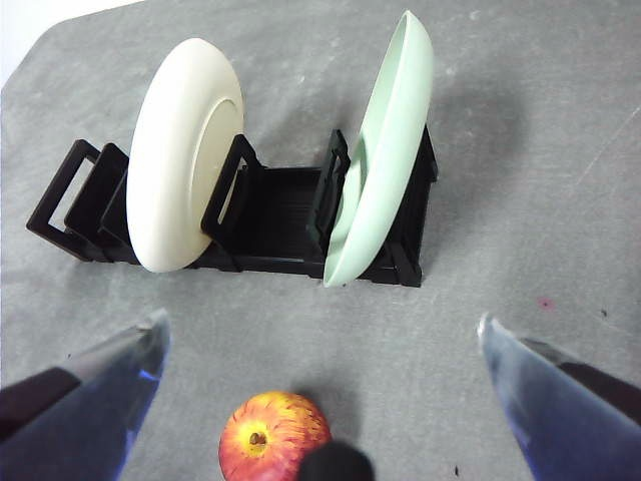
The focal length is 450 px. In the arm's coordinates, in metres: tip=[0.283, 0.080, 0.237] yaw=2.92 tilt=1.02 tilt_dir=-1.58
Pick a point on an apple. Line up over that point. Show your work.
Apple: pixel (276, 426)
Where the gripper would land: (428, 458)
Gap right in the image: about -0.086 m
Gap up in the image: about 0.012 m
Image right, in the arm's axes = (cos(yaw), sin(yaw)) = (cos(2.92), sin(2.92)) = (-0.976, 0.220)
Image up, in the arm's axes = (-sin(yaw), cos(yaw)) = (-0.220, -0.976)
Move = gap right * image right + gap up * image up = -0.086 * (-0.976, 0.220) + 0.012 * (-0.220, -0.976) = (0.081, -0.031) m
Target = tip + move = (0.283, 0.080) + (0.081, -0.031) = (0.364, 0.049) m
Length of the move = sqrt(0.081^2 + (-0.031)^2) = 0.087 m
Already lined up (within 0.02 m)? 0.087 >= 0.02, so no
